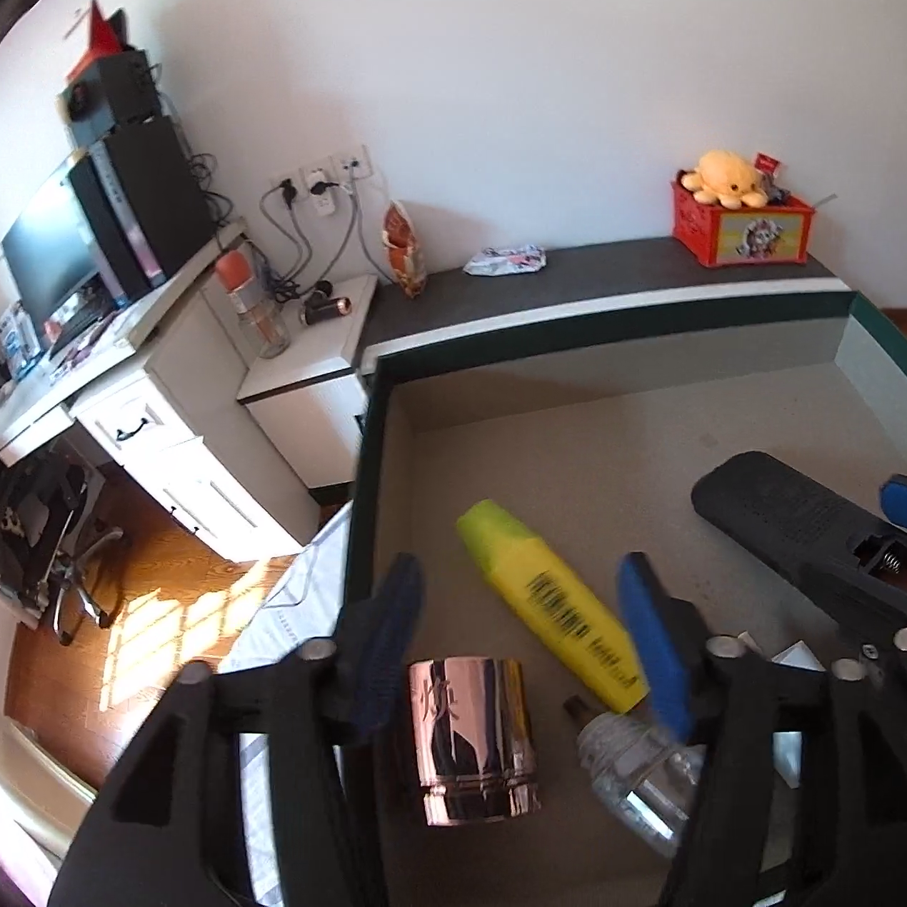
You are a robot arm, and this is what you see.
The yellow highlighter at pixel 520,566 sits 16.4 cm from the camera.
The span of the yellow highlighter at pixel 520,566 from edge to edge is 2.6 cm.
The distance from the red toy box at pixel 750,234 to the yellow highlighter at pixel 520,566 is 104.1 cm.
